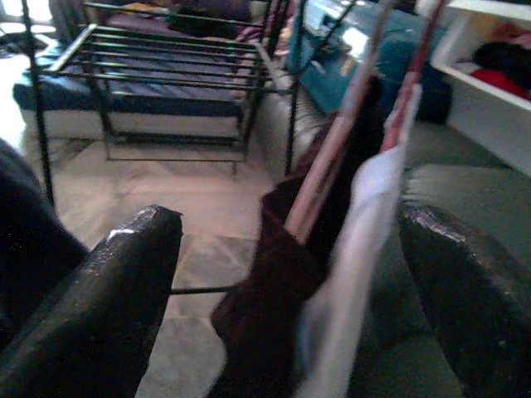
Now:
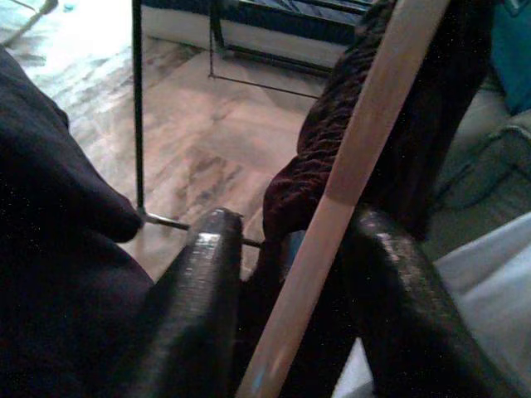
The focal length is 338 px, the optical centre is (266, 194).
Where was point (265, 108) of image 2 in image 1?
[165, 178]
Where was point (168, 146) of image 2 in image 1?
[78, 229]
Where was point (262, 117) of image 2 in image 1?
[164, 186]
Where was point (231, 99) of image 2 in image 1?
[131, 176]
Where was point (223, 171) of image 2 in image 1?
hidden
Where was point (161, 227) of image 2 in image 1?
hidden
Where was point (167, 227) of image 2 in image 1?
hidden
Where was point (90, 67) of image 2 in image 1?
out of view
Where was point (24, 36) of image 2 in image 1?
out of view
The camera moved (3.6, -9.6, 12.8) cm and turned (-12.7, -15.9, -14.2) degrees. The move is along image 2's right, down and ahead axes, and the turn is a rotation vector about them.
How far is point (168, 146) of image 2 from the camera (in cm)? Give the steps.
Match in image 1: (78, 229)
Lens distortion: small
With the camera's turn undone = (78, 229) rotated by (12.7, 15.9, 14.2) degrees = (191, 122)
Parallax in y = 122 - 146 = -24 px
Pixels from centre = 122 - 194 = -72 px
Depth = (focal length * move down - pixels from centre * move ahead) / parallax = (338 * (-9.6) - (-72) * 12.8) / (-24) = (-3244.8 - (-921.6)) / (-24) = -2323.2 / (-24) = 96.8 cm
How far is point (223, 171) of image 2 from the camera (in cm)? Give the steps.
Match in image 1: hidden, so can't triangulate
Depth ~ 96.1 cm
